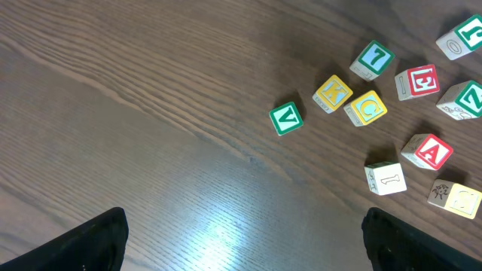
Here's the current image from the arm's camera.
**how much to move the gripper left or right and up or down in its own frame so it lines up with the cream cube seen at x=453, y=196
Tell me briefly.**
It's 22.3 centimeters right and 9.8 centimeters down.

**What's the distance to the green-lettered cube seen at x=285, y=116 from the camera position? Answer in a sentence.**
The green-lettered cube seen at x=285, y=116 is at a depth of 28.0 centimeters.

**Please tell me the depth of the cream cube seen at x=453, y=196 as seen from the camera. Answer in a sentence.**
The camera sees the cream cube seen at x=453, y=196 at a depth of 25.6 centimeters.

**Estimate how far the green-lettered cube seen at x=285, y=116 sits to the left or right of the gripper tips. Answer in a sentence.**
The sideways correction needed to align the end effector with the green-lettered cube seen at x=285, y=116 is 4.9 centimeters right.

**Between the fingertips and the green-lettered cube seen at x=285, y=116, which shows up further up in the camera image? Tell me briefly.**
In the camera image, the green-lettered cube seen at x=285, y=116 appears further up.

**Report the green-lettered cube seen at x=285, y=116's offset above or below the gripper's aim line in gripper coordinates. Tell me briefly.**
Move 3.1 centimeters down.

